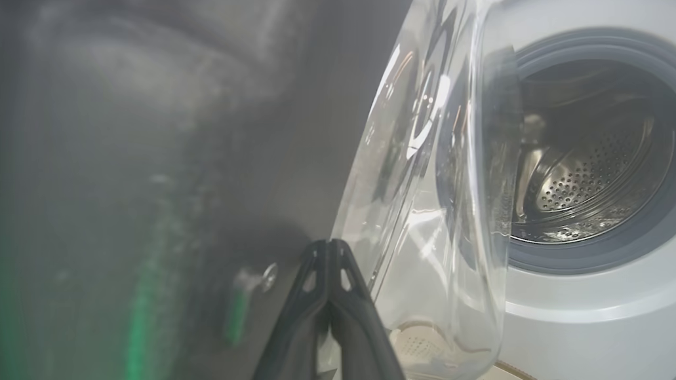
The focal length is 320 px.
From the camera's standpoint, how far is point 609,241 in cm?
43.6

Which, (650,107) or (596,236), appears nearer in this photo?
(650,107)

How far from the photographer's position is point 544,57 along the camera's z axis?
37.7 cm

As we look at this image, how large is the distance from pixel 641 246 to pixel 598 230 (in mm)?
52

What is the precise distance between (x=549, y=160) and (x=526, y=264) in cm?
16.1

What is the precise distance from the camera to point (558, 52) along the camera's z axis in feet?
1.216

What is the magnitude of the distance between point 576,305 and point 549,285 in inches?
1.93

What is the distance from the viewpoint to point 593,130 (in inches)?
16.23

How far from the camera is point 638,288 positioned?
1.444 feet

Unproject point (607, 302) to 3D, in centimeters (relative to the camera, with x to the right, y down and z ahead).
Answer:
(39.7, 16.6, 46.1)

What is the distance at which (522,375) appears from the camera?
50.4 centimetres

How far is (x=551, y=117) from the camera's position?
426mm

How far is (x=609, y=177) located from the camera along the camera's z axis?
0.426 metres

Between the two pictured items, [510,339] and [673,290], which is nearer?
[673,290]

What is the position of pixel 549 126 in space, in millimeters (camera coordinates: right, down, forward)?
(287, -86, 434)

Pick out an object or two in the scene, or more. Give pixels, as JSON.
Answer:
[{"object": "door", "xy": [115, 160]}]

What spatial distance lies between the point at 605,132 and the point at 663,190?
0.101m
